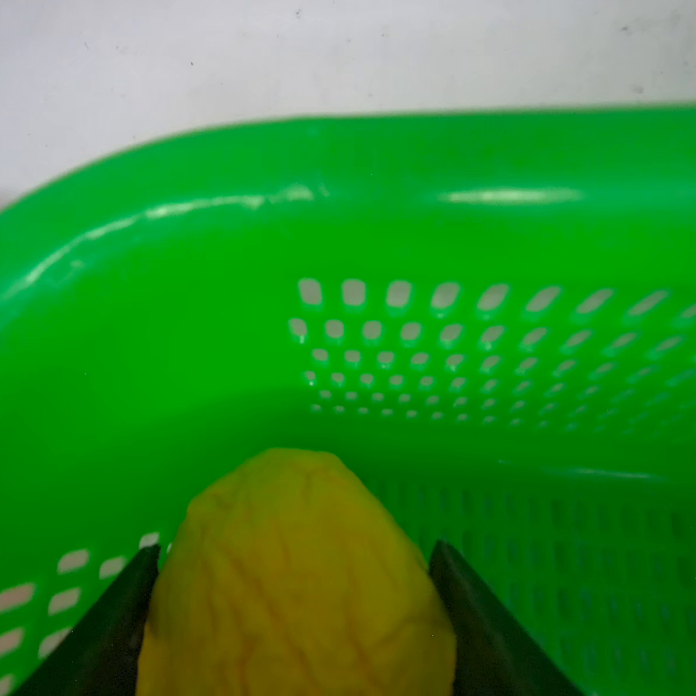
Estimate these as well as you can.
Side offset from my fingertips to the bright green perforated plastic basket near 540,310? Should be 4.1 cm right.
